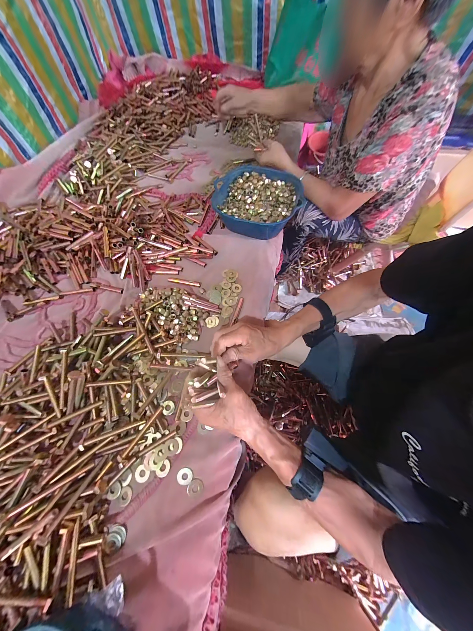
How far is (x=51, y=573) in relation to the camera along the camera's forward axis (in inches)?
10.62

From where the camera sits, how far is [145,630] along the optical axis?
0.26m

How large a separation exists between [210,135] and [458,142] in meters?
1.12

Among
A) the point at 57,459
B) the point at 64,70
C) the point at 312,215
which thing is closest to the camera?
the point at 57,459

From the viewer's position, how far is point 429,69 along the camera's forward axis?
417 mm

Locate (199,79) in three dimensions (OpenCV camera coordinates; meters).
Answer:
(-0.165, -1.065, 0.899)

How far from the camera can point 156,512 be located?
0.31 meters

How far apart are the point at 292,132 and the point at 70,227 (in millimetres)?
910

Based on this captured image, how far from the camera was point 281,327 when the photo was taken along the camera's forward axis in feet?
1.29

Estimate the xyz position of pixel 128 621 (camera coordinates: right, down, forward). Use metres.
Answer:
(-0.141, 0.400, 0.261)

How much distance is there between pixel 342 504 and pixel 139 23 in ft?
5.57

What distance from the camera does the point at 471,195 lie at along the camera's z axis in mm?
759

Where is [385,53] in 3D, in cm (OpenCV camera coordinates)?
(33.0, -57.9, 44.0)

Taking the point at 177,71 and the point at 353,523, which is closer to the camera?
the point at 353,523

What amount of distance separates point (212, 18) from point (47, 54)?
626 mm

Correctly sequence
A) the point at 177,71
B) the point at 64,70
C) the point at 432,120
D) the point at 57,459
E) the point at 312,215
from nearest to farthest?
1. the point at 57,459
2. the point at 432,120
3. the point at 312,215
4. the point at 64,70
5. the point at 177,71

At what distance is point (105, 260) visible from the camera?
516 mm

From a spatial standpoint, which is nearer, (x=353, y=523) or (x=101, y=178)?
(x=353, y=523)

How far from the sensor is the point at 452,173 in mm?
793

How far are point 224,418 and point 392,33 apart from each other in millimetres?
820

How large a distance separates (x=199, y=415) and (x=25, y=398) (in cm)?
32.9

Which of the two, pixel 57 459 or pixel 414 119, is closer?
pixel 57 459

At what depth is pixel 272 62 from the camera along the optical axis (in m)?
0.84
